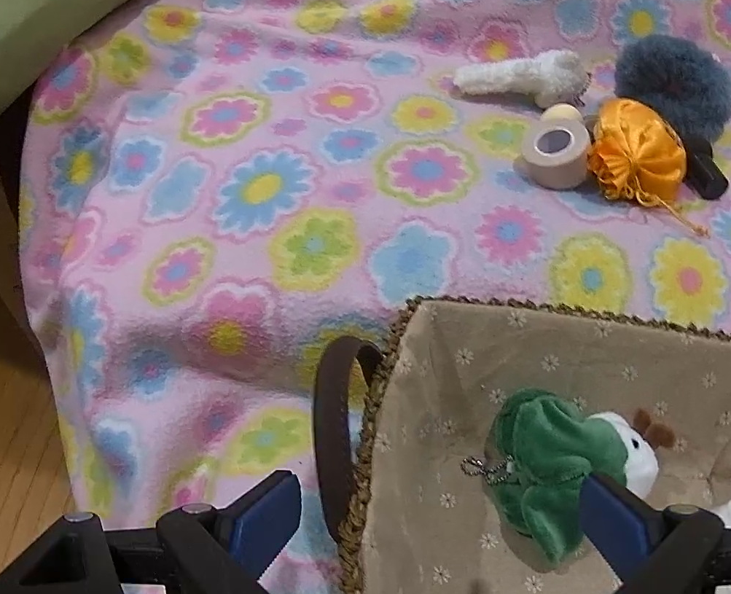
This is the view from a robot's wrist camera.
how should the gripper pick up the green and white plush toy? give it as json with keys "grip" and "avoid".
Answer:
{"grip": "squeeze gently around the soft green body", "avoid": "snagging the little metal chain"}
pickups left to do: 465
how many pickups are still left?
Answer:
465 pickups
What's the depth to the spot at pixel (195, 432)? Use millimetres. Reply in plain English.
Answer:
The spot at pixel (195, 432) has a depth from the camera of 302 millimeters.
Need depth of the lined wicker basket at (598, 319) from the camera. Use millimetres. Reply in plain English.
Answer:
The distance between the lens and the lined wicker basket at (598, 319) is 268 millimeters.
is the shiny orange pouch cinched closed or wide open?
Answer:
it's cinched closed at the gathered end.
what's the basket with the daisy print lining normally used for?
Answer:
storing and carrying small things
